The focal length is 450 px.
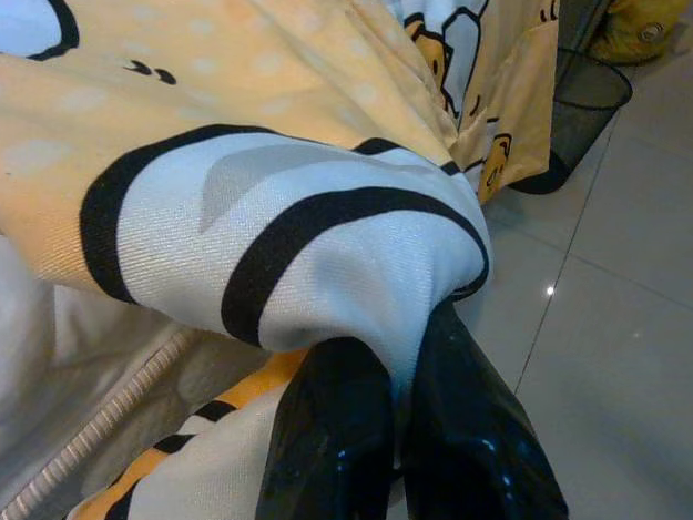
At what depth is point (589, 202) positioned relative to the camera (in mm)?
1087

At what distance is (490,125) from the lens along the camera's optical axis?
60.6 centimetres

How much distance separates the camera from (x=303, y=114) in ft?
0.492

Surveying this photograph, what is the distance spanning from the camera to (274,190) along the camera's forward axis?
2.84 inches

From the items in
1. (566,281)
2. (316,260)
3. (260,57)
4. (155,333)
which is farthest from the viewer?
(566,281)

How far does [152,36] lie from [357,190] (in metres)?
0.140

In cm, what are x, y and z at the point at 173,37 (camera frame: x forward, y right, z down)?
(17.2, -6.6, -8.5)

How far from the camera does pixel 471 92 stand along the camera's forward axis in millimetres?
474

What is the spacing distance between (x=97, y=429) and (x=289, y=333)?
0.215 metres

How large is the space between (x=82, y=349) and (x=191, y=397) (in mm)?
71

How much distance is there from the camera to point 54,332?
202 millimetres

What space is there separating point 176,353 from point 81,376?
0.044 metres

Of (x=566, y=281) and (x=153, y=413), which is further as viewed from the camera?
(x=566, y=281)

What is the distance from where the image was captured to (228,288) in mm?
68

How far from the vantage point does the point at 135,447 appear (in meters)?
0.249

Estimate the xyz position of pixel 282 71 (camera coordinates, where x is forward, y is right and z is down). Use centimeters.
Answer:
(17.1, -2.4, -7.1)

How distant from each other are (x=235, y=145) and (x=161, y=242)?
23mm

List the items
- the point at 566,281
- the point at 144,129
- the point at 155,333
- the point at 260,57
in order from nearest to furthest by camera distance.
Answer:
the point at 144,129, the point at 260,57, the point at 155,333, the point at 566,281

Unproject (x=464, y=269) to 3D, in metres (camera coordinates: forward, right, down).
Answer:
(0.080, 0.021, 0.002)

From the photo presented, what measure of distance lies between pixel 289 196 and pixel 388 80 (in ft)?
0.497

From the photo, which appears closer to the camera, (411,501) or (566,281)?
(411,501)

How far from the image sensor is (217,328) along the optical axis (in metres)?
0.073

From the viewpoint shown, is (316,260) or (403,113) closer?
(316,260)
